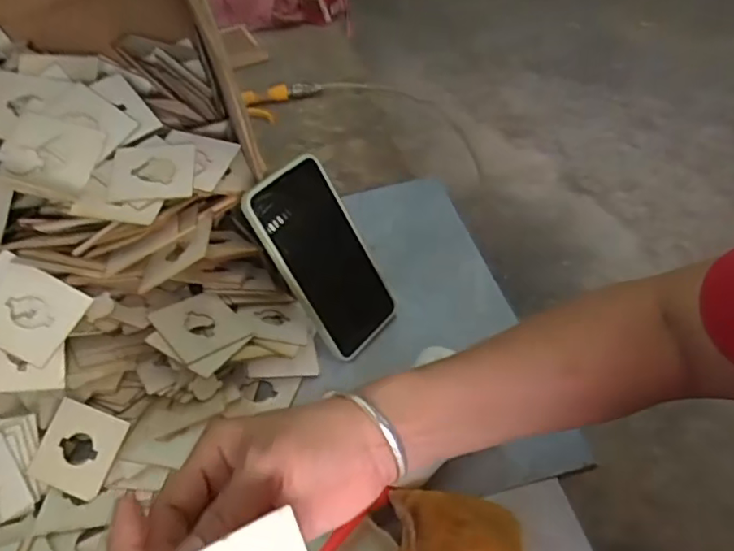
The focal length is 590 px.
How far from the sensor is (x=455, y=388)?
0.319 meters

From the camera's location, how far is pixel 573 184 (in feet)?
5.825

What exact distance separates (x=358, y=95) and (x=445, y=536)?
2.490 ft

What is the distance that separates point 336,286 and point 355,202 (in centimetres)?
18.5

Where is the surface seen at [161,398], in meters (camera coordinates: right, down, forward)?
(-0.163, 0.098, 0.482)

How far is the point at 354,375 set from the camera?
51.8 centimetres

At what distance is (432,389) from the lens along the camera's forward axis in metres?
0.315

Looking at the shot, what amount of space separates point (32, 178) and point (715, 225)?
1.604m

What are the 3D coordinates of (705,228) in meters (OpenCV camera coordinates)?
(0.904, -0.126, 1.540)

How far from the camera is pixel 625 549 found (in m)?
1.010

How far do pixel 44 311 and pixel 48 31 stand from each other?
289mm

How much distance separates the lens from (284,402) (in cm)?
50.3

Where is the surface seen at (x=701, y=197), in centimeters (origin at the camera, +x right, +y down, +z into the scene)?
(94.0, -22.0, 161.3)

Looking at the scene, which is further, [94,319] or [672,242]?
[672,242]

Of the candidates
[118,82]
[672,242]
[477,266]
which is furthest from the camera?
[672,242]

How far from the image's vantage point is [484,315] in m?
0.545

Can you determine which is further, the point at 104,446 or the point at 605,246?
the point at 605,246

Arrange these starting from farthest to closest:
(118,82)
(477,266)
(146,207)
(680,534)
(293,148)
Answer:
(680,534) → (293,148) → (477,266) → (118,82) → (146,207)

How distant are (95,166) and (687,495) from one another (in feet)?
3.476

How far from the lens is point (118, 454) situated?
47.0cm

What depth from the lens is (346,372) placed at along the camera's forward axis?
0.518 metres

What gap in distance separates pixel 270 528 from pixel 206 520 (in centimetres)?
4.2

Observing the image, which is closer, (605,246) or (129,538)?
(129,538)
